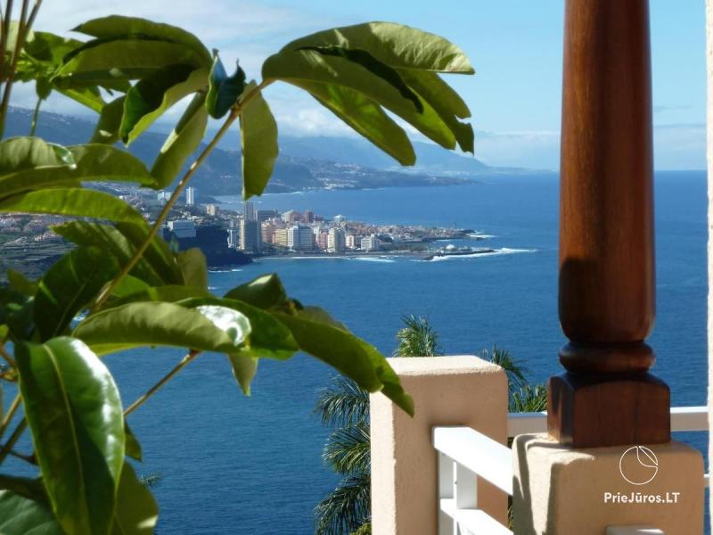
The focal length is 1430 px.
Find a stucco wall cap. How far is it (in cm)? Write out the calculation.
Position in the image: (442, 366)
Edges: (389, 362), (502, 369)
Span in pixels = sqrt((502 - 389)**2 + (369 - 362)**2) = 113 px
Real span ~ 27.0 cm
Distance from the camera = focal length * real span / span in pixels = 1430 * 27.0 / 113 = 341.7 cm
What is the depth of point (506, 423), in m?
3.40
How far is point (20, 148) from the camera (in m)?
3.09
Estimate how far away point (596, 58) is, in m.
3.22
